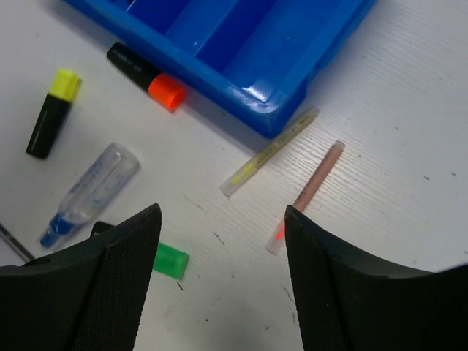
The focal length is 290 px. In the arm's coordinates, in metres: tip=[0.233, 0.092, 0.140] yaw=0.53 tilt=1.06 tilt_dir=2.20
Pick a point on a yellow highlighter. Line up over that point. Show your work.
Yellow highlighter: pixel (260, 159)
Spot straight below the gripper: (251, 218)
Gap right in the image ≈ 0.010 m
Gap up in the image ≈ 0.055 m
Image right, in the arm's axes = (cos(yaw), sin(yaw)) = (cos(0.53), sin(0.53)) = (0.863, 0.506)
Image up, in the arm's axes = (-sin(yaw), cos(yaw)) = (-0.506, 0.863)
Move = gap right · image right + gap up · image up = 0.010 · (0.863, 0.506) + 0.055 · (-0.506, 0.863) = (-0.019, 0.053) m
New position = tip + move = (0.233, 0.092) + (-0.019, 0.053) = (0.214, 0.145) m
Distance to move = √((-0.019)² + 0.053²) = 0.056 m
Lined up before the move (within 0.02 m)? 0.056 ≥ 0.02, so no
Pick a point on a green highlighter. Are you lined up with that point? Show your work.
Green highlighter: pixel (171, 261)
Spot straight below the gripper: (251, 218)
Gap right in the image ≈ -0.073 m
Gap up in the image ≈ -0.040 m
Image right, in the arm's axes = (cos(yaw), sin(yaw)) = (cos(0.53), sin(0.53)) = (0.863, 0.506)
Image up, in the arm's axes = (-sin(yaw), cos(yaw)) = (-0.506, 0.863)
Move = gap right · image right + gap up · image up = -0.073 · (0.863, 0.506) + (-0.040) · (-0.506, 0.863) = (-0.043, -0.071) m
New position = tip + move = (0.233, 0.092) + (-0.043, -0.071) = (0.190, 0.021) m
Distance to move = √((-0.043)² + (-0.071)²) = 0.083 m
Lined up (within 0.02 m)? 0.083 ≥ 0.02, so no
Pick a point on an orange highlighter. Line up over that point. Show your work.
Orange highlighter: pixel (161, 87)
Spot straight below the gripper: (251, 218)
Gap right in the image ≈ -0.089 m
Gap up in the image ≈ 0.132 m
Image right, in the arm's axes = (cos(yaw), sin(yaw)) = (cos(0.53), sin(0.53)) = (0.863, 0.506)
Image up, in the arm's axes = (-sin(yaw), cos(yaw)) = (-0.506, 0.863)
Move = gap right · image right + gap up · image up = -0.089 · (0.863, 0.506) + 0.132 · (-0.506, 0.863) = (-0.144, 0.069) m
New position = tip + move = (0.233, 0.092) + (-0.144, 0.069) = (0.089, 0.161) m
Distance to move = √((-0.144)² + 0.069²) = 0.160 m
Lined up before the move (within 0.02 m)? 0.160 ≥ 0.02, so no
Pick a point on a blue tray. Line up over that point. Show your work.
Blue tray: pixel (251, 54)
Spot straight below the gripper: (251, 218)
Gap right in the image ≈ 0.002 m
Gap up in the image ≈ 0.165 m
Image right, in the arm's axes = (cos(yaw), sin(yaw)) = (cos(0.53), sin(0.53)) = (0.863, 0.506)
Image up, in the arm's axes = (-sin(yaw), cos(yaw)) = (-0.506, 0.863)
Move = gap right · image right + gap up · image up = 0.002 · (0.863, 0.506) + 0.165 · (-0.506, 0.863) = (-0.082, 0.143) m
New position = tip + move = (0.233, 0.092) + (-0.082, 0.143) = (0.151, 0.235) m
Distance to move = √((-0.082)² + 0.143²) = 0.165 m
Lined up before the move (within 0.02 m)? 0.165 ≥ 0.02, so no
